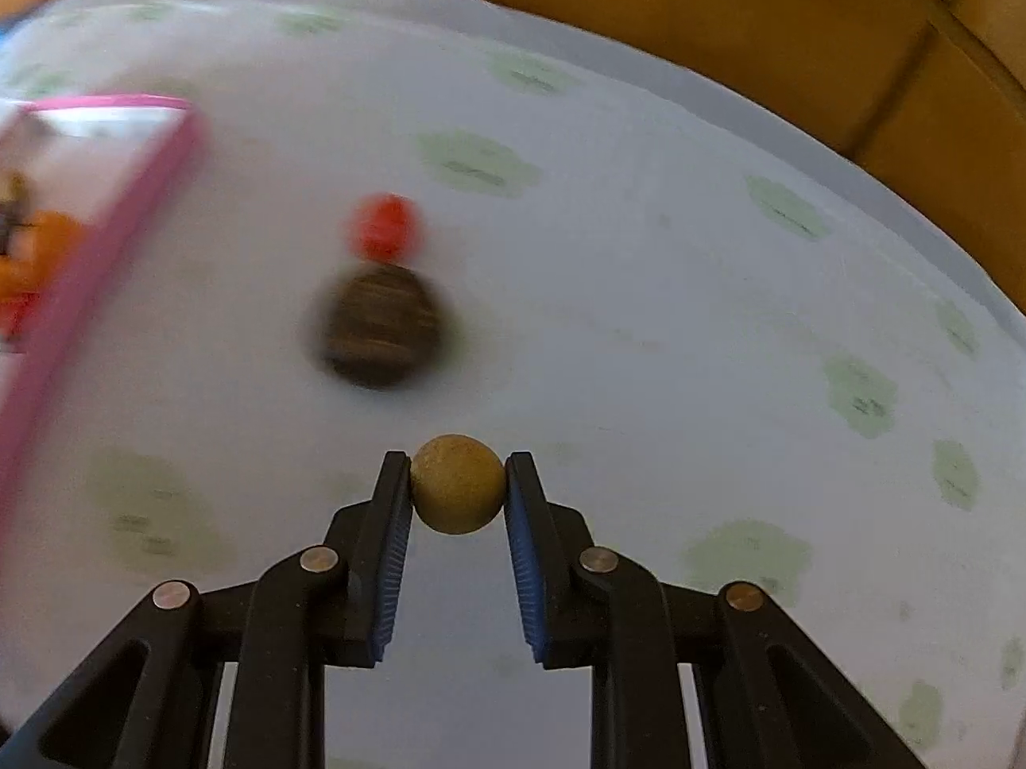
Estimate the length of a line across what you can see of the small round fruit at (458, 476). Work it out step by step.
Real size ≈ 2.4 cm
Edges: (458, 434), (458, 535)
Size in the image = 535 - 434 = 101 px
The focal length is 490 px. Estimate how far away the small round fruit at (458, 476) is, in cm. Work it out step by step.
Distance from the camera = focal length * real size / size in the image = 490 * 2.4 / 101 = 11.6 cm
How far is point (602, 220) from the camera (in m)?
0.218
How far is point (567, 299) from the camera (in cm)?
19.7
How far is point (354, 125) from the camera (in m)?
0.239
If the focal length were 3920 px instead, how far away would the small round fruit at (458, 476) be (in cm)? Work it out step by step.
Distance from the camera = focal length * real size / size in the image = 3920 * 2.4 / 101 = 93.1 cm
